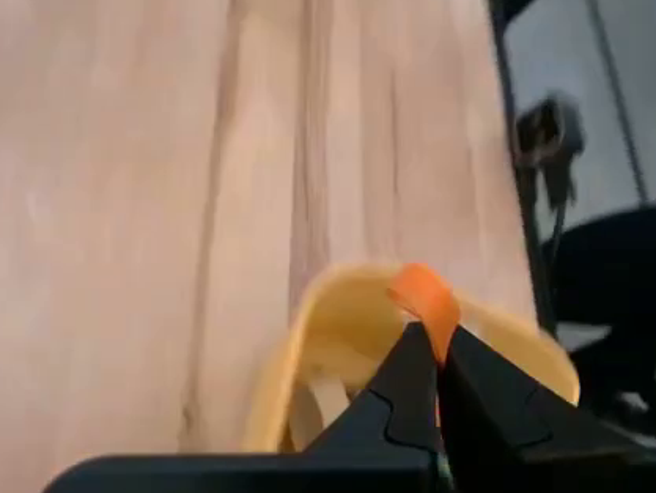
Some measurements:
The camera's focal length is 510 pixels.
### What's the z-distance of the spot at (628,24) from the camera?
Roughly 225.9 centimetres from the viewpoint.

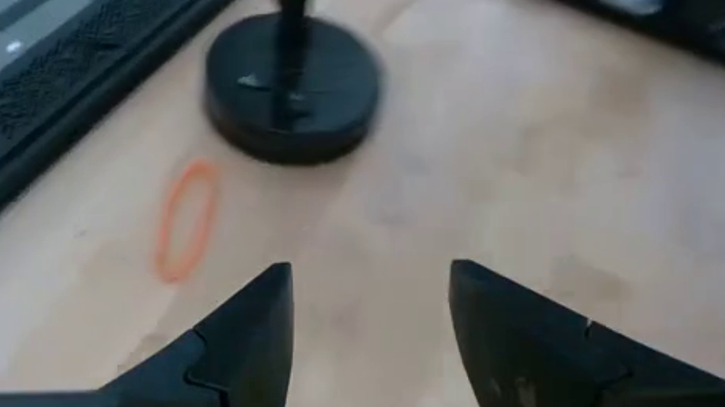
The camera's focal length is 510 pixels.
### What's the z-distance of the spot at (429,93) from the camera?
Roughly 39.2 centimetres from the viewpoint.

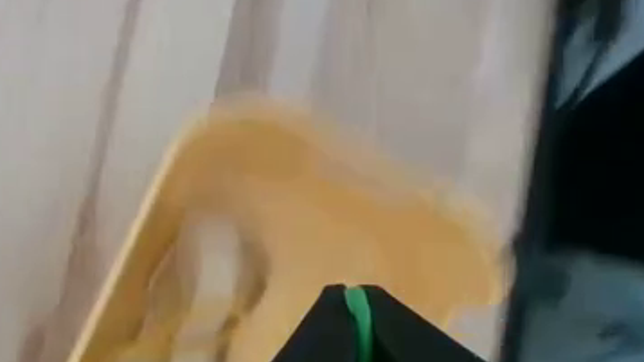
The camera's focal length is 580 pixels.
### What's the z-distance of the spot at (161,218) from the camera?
Roughly 25.3 centimetres from the viewpoint.

